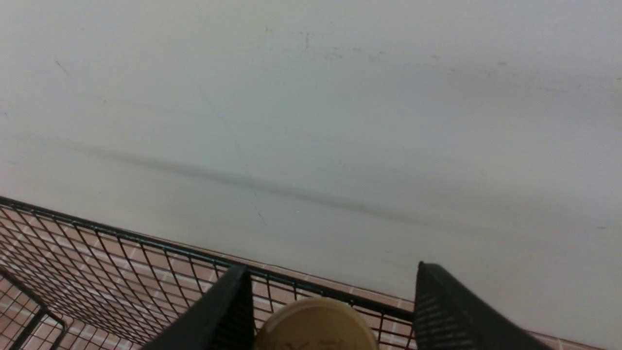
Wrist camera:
The straight-line distance between the surface at (525, 107) and the surface at (296, 17) is 5.1 in.
Between the surface at (455, 261) and the surface at (473, 72), the nearer to the camera turns out to be the surface at (473, 72).
The surface at (296, 17) is at a depth of 9.1 in.
The z-distance from the camera to the surface at (187, 147) is 14.1 in.
Measured in 3D, the distance from the surface at (455, 261) to the surface at (217, 211) is 8.8 in.
The surface at (217, 211) sits 16.9 in from the camera.
The scene depth at the surface at (525, 107) is 9.1 in.
The distance from the surface at (187, 147) to the surface at (473, 72) is 9.0 in.
